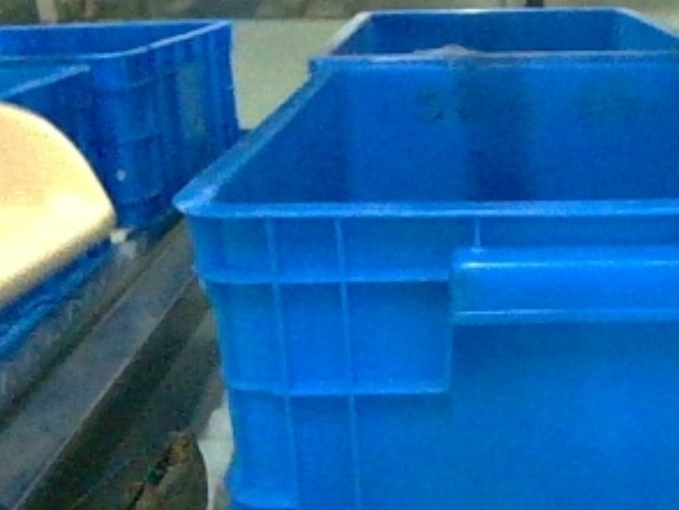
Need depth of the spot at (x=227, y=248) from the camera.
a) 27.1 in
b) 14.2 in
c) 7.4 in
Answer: b
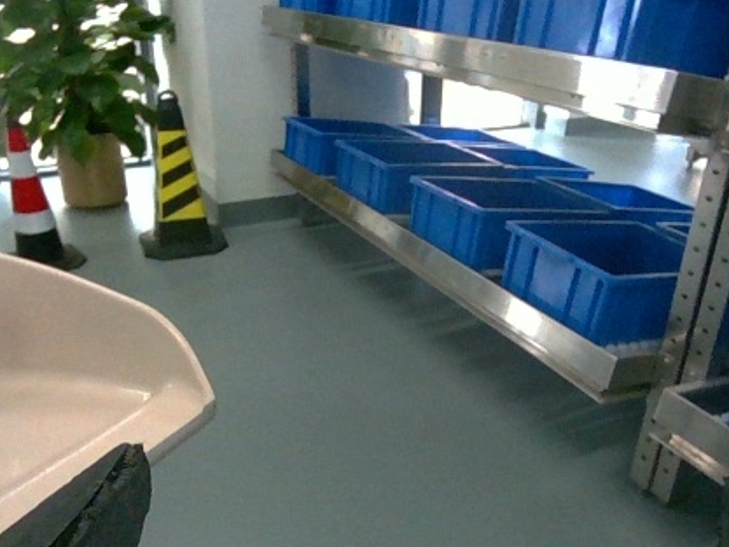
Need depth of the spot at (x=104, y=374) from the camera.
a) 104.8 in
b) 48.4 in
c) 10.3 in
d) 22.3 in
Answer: c
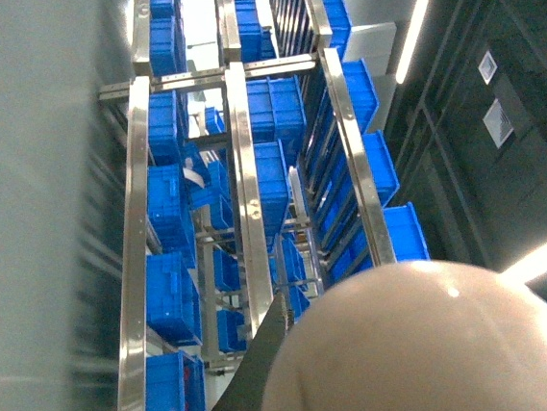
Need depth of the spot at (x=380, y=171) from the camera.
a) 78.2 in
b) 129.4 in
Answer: a
